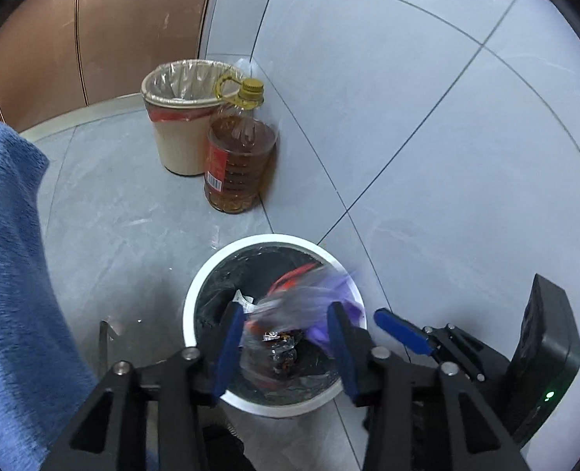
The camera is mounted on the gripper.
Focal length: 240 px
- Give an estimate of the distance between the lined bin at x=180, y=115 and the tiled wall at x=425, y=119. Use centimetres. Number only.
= 47.3
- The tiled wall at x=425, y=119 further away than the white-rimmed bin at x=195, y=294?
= No
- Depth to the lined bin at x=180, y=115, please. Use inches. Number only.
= 17.3
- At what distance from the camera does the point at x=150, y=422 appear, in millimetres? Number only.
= 317
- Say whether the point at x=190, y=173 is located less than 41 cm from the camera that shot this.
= No
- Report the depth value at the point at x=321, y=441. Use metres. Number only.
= 0.405
